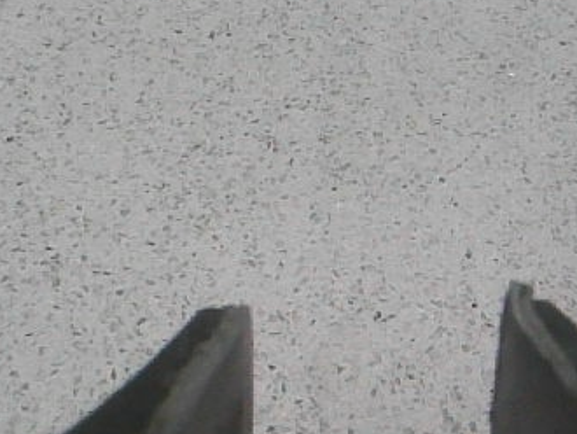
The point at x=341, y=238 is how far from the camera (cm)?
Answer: approximately 30.5 centimetres
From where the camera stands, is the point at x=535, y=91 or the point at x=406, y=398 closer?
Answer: the point at x=406, y=398
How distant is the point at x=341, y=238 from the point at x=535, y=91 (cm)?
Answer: approximately 10.7 centimetres
